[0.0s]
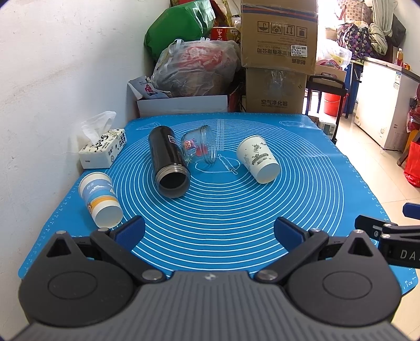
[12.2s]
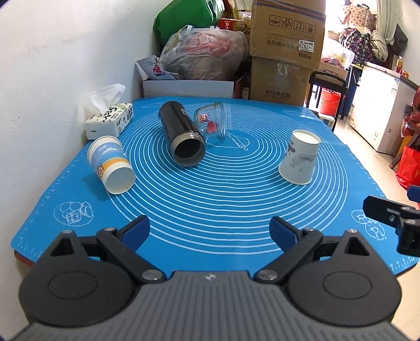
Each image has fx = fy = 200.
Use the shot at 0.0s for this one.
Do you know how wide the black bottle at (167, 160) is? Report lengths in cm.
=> roughly 5.8 cm
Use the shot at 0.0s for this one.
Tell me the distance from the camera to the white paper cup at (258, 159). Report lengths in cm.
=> 34.4 cm or so.
